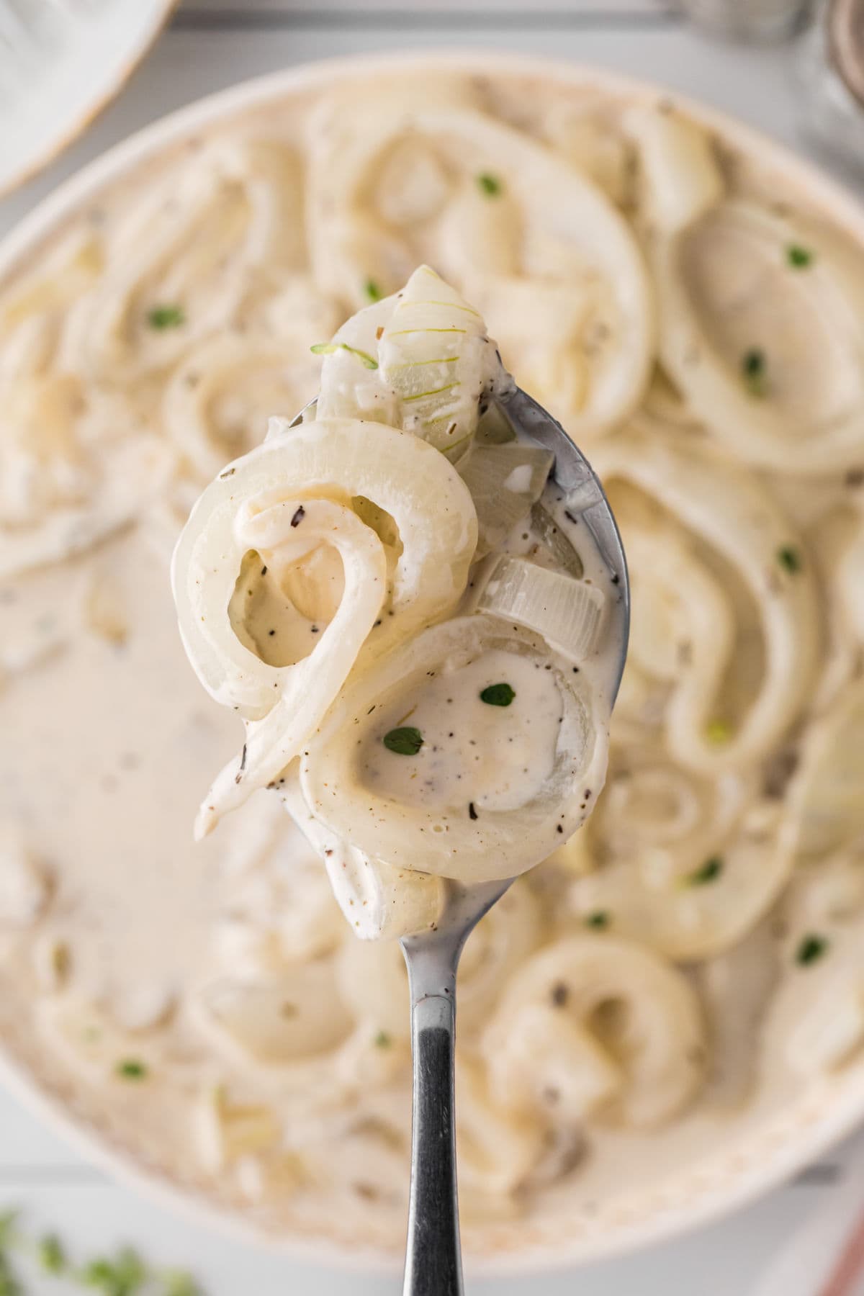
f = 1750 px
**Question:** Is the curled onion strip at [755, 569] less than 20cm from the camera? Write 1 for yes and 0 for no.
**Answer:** 0

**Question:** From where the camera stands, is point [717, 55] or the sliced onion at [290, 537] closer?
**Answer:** It looks like the sliced onion at [290, 537] is nearer.

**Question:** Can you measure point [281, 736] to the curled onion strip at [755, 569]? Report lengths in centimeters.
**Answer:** roughly 14.1cm

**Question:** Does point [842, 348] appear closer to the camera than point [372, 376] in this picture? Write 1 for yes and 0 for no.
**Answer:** 0

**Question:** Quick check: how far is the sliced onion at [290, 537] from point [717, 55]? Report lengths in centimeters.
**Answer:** The distance is about 19.5cm.

